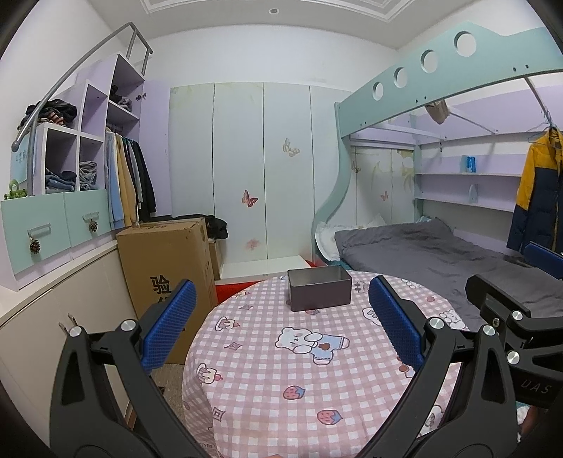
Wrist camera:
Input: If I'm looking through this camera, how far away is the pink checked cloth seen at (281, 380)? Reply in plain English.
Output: The pink checked cloth seen at (281, 380) sits about 0.257 metres away.
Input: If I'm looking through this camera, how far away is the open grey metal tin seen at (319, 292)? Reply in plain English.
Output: The open grey metal tin seen at (319, 292) sits about 0.452 metres away.
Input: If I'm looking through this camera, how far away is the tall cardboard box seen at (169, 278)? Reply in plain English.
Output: The tall cardboard box seen at (169, 278) sits about 0.907 metres away.
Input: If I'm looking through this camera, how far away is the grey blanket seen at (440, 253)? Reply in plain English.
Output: The grey blanket seen at (440, 253) sits about 1.097 metres away.
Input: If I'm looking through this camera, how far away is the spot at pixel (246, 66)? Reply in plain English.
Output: The spot at pixel (246, 66) sits about 1.489 metres away.
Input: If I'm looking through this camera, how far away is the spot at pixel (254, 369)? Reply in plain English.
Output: The spot at pixel (254, 369) sits about 0.282 metres away.
